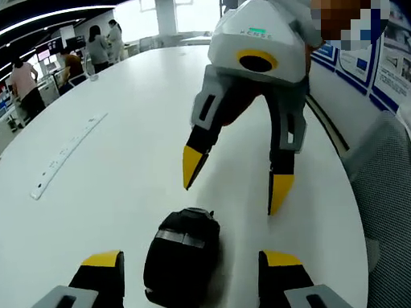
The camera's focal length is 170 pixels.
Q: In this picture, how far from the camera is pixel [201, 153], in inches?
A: 6.6 in.
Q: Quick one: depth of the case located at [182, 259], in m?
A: 0.087 m.
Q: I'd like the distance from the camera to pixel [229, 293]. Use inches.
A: 5.0 in.
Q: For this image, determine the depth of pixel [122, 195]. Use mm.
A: 216 mm.
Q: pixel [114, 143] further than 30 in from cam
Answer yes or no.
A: No.
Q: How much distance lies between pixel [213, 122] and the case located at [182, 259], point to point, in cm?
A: 12.1 cm.
